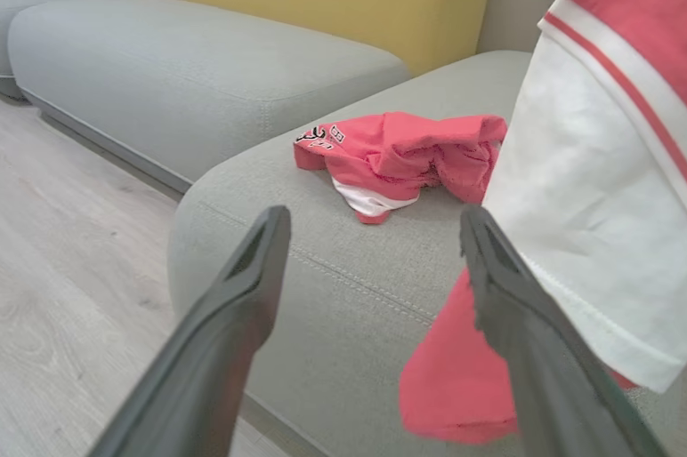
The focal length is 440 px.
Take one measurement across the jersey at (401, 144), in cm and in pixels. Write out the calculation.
Actual span ≈ 9.6 cm
Edges: (395, 112), (412, 202)
Span in the image = √((412 − 395)² + (202 − 112)²) = 92 px
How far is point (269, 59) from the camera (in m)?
0.944
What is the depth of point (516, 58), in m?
1.167
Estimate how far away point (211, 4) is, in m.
1.593
